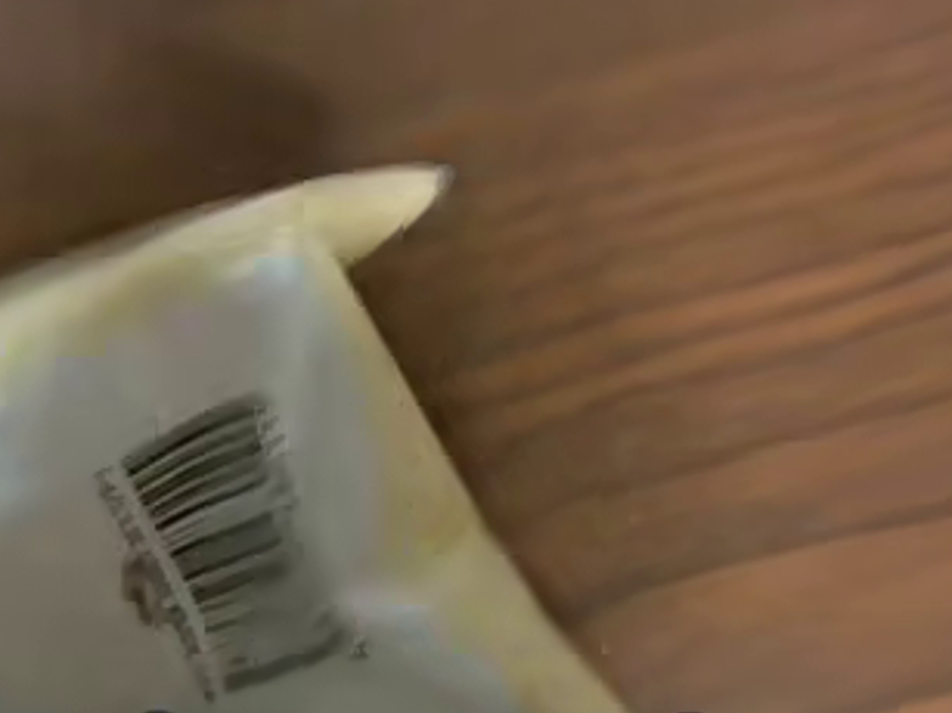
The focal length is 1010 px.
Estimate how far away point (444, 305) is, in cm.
14.3
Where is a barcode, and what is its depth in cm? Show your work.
Pixel: (206, 485)
Endpoints: (179, 425), (265, 680)
Size in pixels = sqrt((265 - 179)^2 + (680 - 425)^2) = 269 px
Physical size: about 3.3 cm
Distance = focal length * physical size / size in pixels = 1010 * 3.3 / 269 = 12.4 cm
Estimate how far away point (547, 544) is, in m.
0.14
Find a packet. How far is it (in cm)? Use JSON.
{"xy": [97, 509], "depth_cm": 12.6}
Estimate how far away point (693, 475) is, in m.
0.14
